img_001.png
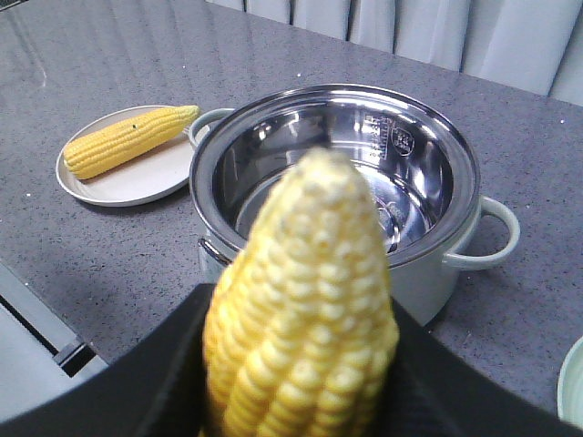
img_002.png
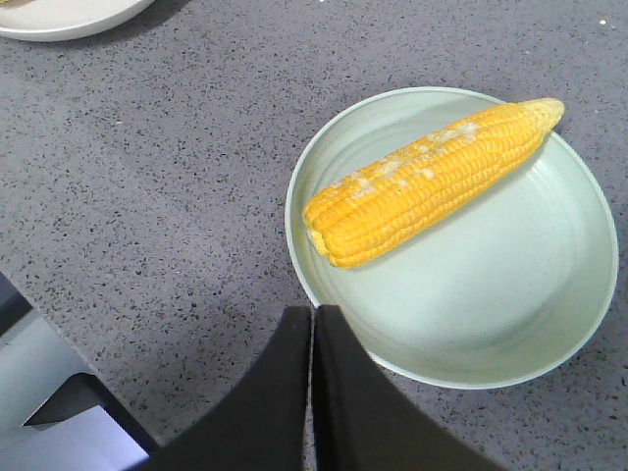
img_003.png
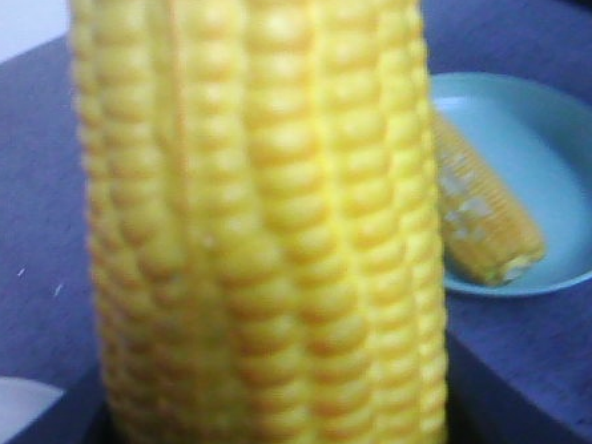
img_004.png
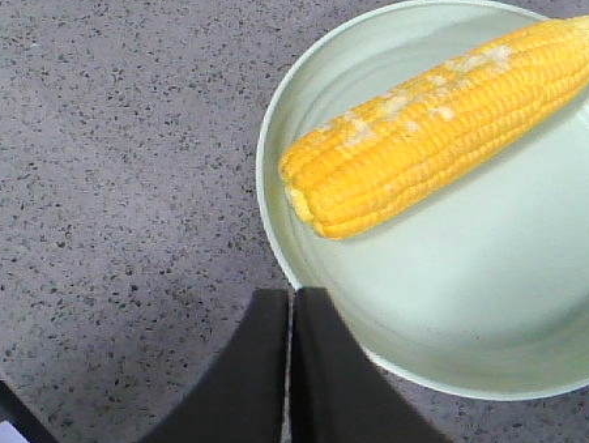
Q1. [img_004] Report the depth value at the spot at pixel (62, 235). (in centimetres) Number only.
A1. 29.1

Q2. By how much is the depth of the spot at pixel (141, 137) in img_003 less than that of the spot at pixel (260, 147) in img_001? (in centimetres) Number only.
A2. 37.7

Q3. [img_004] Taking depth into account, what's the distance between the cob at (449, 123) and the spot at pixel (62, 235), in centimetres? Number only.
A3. 17.6

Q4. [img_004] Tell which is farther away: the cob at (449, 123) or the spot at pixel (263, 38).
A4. spot at pixel (263, 38)

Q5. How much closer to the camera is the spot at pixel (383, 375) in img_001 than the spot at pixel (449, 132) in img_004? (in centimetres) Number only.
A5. 18.3

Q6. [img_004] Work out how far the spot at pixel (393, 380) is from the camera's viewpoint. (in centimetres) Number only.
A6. 27.6

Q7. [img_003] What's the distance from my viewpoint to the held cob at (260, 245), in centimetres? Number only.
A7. 7.7

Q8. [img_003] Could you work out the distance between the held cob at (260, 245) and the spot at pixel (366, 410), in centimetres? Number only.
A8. 2.6

